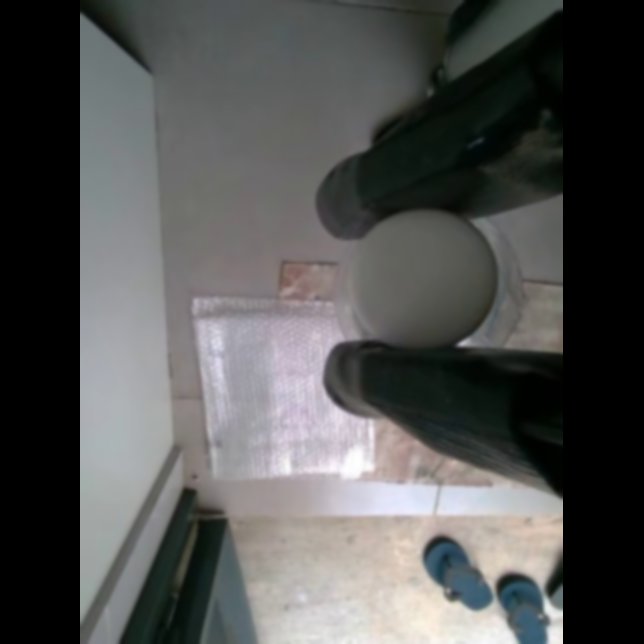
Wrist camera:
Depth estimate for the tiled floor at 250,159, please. about 60.0 cm
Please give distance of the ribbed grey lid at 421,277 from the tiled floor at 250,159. about 58.3 cm
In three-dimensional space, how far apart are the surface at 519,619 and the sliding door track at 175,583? about 80.1 cm
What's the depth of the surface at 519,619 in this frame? about 93.9 cm
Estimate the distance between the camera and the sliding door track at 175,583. about 63.8 cm
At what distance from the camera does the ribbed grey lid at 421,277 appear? about 7.6 cm
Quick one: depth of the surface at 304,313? about 66.3 cm
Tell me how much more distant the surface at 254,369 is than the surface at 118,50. about 22.7 cm
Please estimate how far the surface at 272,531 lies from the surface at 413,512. about 29.5 cm
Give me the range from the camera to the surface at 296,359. about 68.3 cm
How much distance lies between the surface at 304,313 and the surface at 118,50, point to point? about 41.0 cm
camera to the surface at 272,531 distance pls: about 85.4 cm
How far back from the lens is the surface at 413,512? about 80.8 cm
